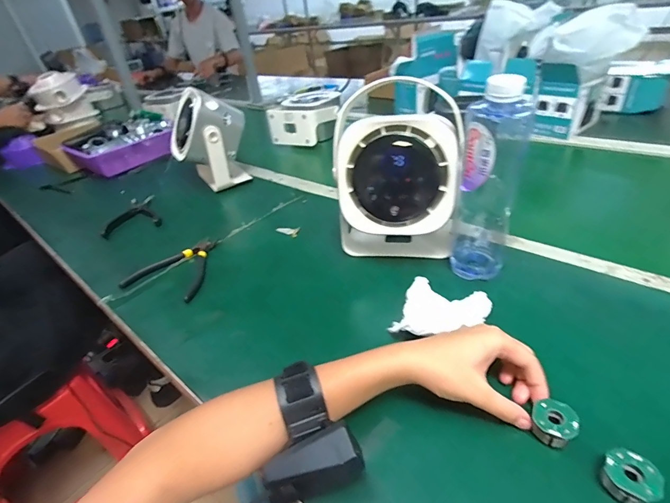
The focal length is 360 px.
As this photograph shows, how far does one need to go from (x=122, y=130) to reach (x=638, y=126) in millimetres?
1278

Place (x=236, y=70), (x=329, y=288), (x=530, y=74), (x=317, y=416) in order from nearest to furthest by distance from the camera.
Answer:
(x=317, y=416)
(x=329, y=288)
(x=530, y=74)
(x=236, y=70)

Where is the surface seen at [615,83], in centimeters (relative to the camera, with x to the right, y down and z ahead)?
(66.0, -39.6, 85.8)

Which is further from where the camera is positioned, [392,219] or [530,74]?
[530,74]

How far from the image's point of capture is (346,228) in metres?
0.550

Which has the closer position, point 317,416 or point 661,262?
point 317,416

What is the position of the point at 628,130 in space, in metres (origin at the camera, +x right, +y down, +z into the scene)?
(0.711, -0.293, 0.881)

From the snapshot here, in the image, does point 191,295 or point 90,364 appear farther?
point 90,364

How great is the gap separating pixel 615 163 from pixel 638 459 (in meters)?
0.825

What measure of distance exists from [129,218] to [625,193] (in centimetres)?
112.4

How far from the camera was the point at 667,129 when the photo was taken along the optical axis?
2.756 feet

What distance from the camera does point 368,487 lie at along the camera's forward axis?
27.8cm

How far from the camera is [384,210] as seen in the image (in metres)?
0.456

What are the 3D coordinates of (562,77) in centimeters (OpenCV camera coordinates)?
(46.7, -35.7, 74.9)

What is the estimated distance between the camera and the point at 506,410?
29.1 cm

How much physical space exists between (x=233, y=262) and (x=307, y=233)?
12.5 cm

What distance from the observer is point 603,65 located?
0.716 meters

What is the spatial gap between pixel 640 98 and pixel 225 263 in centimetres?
99.9

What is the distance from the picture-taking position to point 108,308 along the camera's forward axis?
0.486 meters

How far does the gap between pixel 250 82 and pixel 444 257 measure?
172.8cm

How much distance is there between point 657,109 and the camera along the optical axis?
33.14 inches

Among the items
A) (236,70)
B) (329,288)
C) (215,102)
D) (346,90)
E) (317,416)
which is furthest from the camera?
(236,70)

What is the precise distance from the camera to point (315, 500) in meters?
0.273
